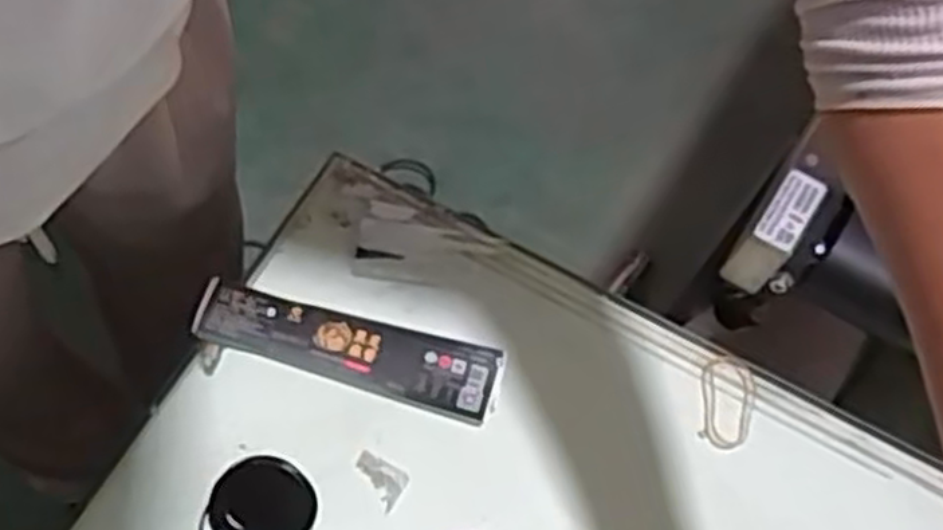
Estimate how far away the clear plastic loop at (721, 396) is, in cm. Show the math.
Endpoints: (729, 356), (727, 451)
True size ≈ 5.7 cm
Size in pixels = √((729 − 727)² + (451 − 356)²) = 95 px
Focal length ≈ 990 px
Depth = focal length × true size / size in pixels = 990 × 5.7 / 95 = 59.4 cm
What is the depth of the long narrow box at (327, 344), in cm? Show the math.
Endpoints: (199, 305), (493, 392)
True size ≈ 18.8 cm
Size in pixels = √((493 − 199)² + (392 − 305)²) = 307 px
Depth = focal length × true size / size in pixels = 990 × 18.8 / 307 = 60.6 cm
